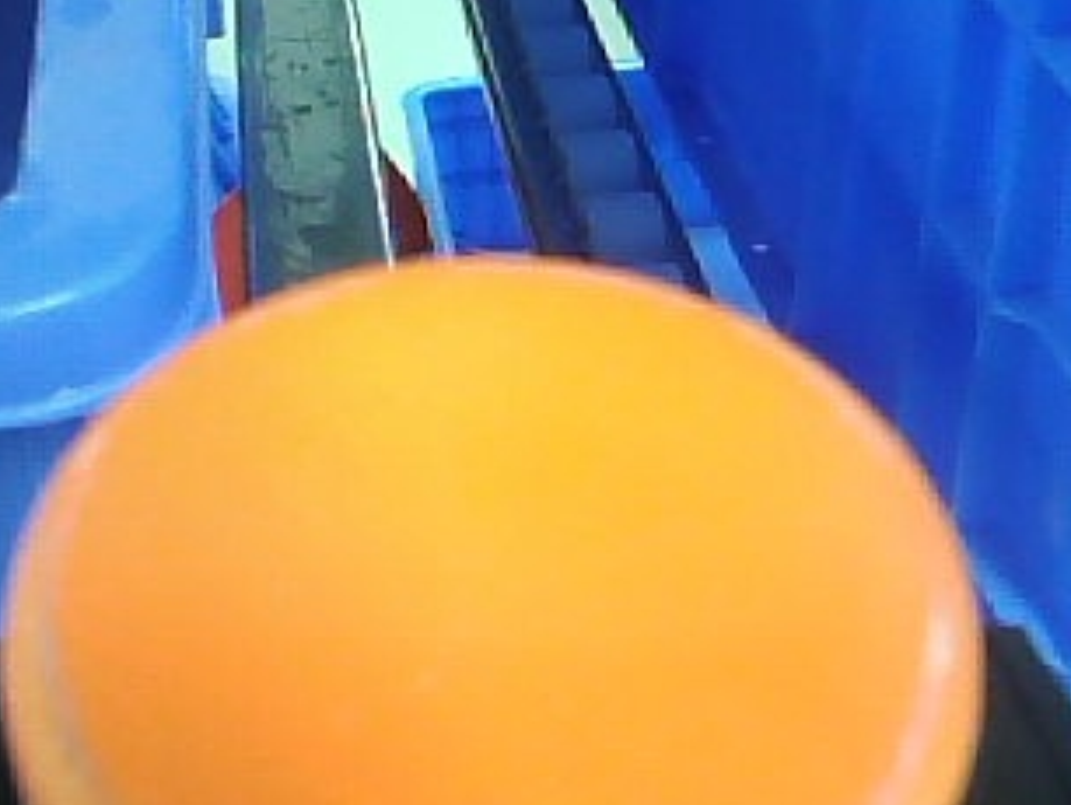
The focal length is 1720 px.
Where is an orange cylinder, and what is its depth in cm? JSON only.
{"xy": [495, 610], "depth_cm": 7.9}
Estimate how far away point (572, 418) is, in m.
0.09
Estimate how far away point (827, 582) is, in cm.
8.1
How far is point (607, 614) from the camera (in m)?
0.08
